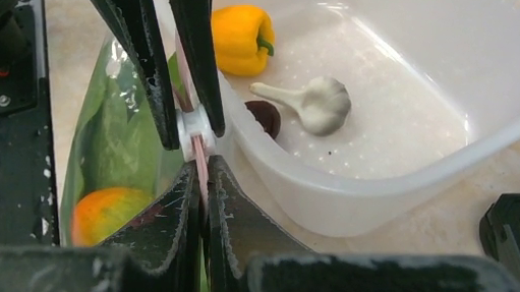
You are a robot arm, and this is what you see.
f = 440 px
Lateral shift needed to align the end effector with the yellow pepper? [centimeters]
About 3.2 centimeters to the right.
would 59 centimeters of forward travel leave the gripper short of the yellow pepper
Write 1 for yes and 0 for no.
0
